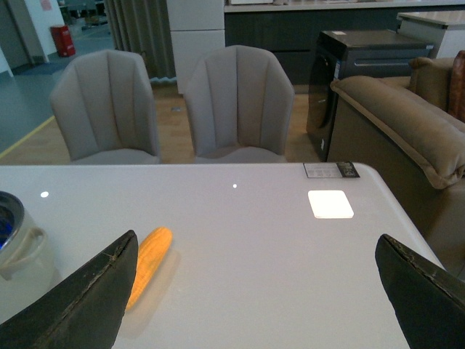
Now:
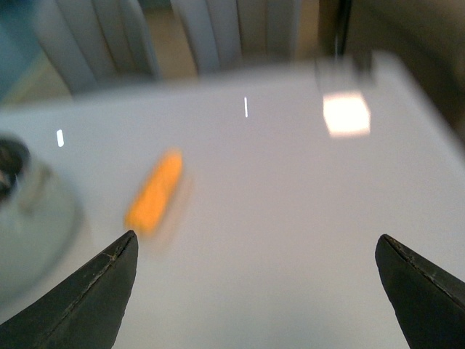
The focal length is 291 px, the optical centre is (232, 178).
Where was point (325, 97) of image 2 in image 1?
[311, 187]
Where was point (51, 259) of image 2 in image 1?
hidden
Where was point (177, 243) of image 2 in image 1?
[154, 321]
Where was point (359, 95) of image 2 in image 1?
[342, 189]
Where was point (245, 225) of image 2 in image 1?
[227, 306]
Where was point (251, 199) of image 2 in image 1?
[235, 279]
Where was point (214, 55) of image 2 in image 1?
[212, 140]
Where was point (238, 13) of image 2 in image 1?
[237, 107]
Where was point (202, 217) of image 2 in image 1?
[184, 294]
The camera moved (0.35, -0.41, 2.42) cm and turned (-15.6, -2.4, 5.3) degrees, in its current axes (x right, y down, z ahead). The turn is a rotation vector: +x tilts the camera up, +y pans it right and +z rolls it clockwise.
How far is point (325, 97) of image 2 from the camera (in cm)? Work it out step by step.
Match in image 1: (311, 187)
Lens distortion: small
With the camera's turn undone = (311, 187) rotated by (15.6, 2.4, -5.3) degrees = (324, 98)
Shift in x = 324 - 325 = -1 px, too small to triangulate
Depth by eye ≈ 66.2 cm
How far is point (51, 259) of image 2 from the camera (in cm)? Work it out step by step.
Match in image 1: hidden, so can't triangulate
Depth by eye ≈ 44.5 cm
